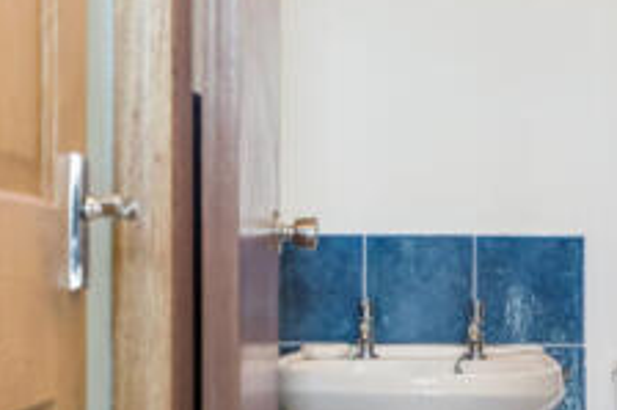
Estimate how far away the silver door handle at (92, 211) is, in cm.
138.0
